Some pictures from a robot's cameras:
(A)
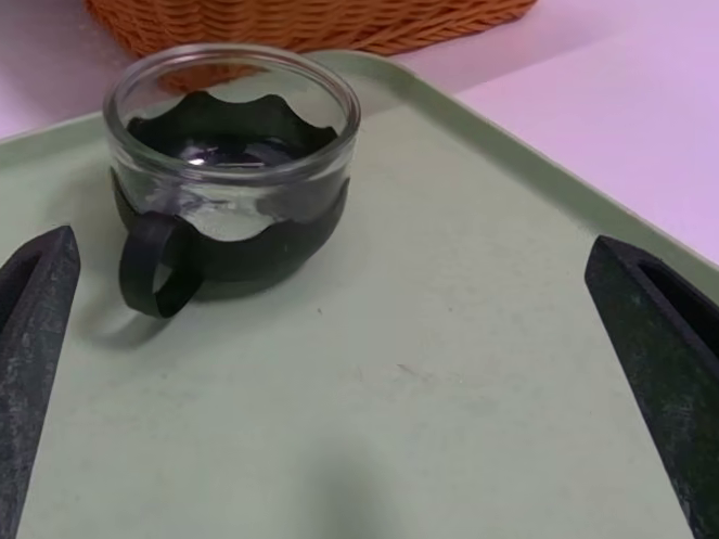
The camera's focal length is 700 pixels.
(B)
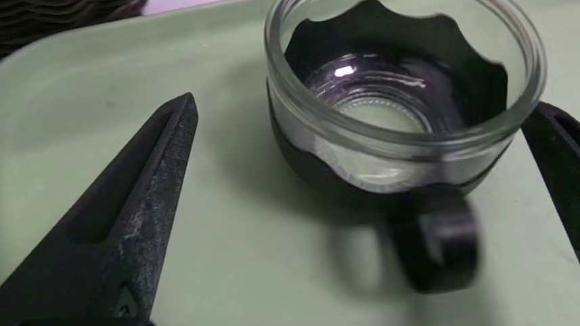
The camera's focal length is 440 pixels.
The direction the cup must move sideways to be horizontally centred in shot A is right.
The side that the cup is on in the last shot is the right.
